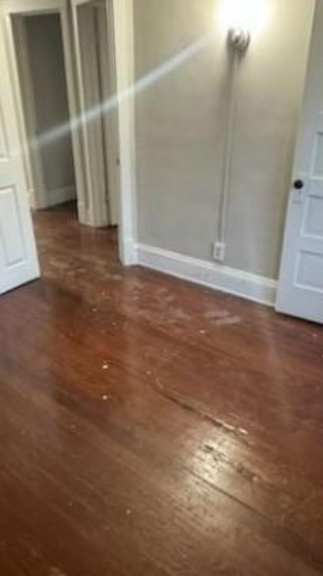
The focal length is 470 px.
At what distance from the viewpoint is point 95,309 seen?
3391 mm

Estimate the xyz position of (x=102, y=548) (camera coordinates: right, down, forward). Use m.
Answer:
(-0.22, 0.96, 1.64)

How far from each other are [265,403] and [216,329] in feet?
2.60

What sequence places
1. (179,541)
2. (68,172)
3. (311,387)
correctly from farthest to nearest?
(68,172) → (311,387) → (179,541)

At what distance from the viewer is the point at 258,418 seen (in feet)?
7.56

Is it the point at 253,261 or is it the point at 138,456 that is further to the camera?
the point at 253,261

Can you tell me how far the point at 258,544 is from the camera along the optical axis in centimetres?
166

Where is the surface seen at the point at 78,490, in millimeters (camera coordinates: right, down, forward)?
(-350, 853, 1881)

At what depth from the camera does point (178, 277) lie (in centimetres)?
390

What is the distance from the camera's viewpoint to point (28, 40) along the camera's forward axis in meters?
5.50

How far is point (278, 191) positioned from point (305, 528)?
2.13 metres

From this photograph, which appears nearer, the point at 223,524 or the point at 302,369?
the point at 223,524

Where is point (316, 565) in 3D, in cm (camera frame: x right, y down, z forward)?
(55, 98, 159)

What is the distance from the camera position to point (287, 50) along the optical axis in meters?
2.91

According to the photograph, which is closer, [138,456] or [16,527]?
[16,527]

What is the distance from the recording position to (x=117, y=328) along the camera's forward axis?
3139 mm

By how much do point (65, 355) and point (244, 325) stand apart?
121 cm

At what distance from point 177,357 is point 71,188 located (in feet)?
13.5

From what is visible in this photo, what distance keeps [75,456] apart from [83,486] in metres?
0.18

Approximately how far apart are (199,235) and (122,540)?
246cm

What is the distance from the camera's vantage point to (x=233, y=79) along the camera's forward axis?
317cm

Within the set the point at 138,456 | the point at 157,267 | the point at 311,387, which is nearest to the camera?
the point at 138,456

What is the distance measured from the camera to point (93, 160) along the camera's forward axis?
5003 mm
